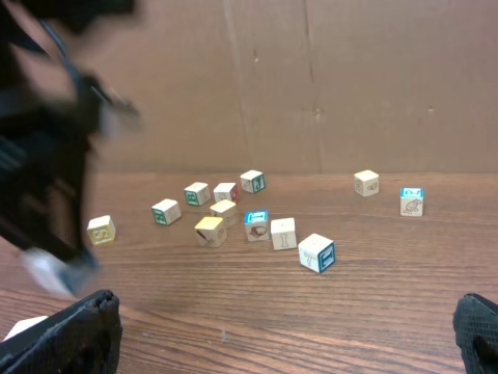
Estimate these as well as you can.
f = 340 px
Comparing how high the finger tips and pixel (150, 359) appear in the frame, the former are higher.
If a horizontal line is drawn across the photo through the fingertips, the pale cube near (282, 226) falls above it.
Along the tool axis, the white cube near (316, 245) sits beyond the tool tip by 25.5 cm.
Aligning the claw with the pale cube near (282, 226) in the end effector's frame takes 1.8 cm left and 15.9 cm down.
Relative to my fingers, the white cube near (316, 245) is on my right.
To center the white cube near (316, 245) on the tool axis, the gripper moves 2.4 cm right and 15.4 cm down.
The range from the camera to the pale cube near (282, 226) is 43.7 cm.
